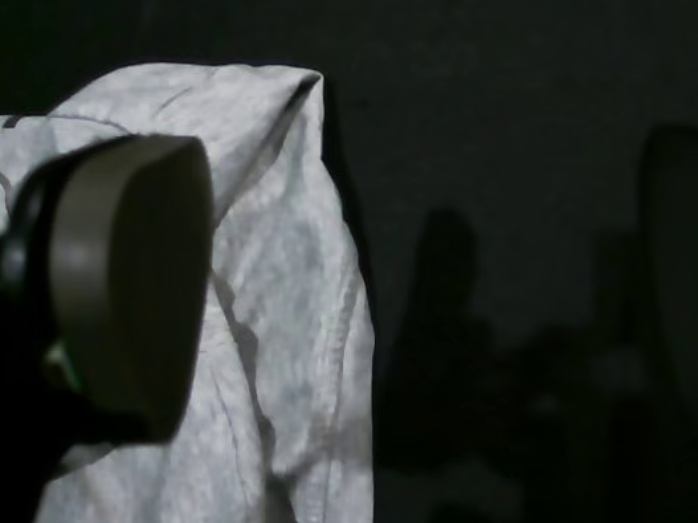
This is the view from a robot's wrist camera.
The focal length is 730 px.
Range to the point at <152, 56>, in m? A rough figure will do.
Depth: 0.32 m.
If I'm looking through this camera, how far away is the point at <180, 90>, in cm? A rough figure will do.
Depth: 29 cm.
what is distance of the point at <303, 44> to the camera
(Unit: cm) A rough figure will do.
Depth: 31 cm.
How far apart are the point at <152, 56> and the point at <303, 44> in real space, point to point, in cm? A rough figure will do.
Somewhere around 7 cm.
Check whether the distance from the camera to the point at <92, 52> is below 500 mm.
Yes.
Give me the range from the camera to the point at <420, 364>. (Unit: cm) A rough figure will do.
Estimated at 27 cm.
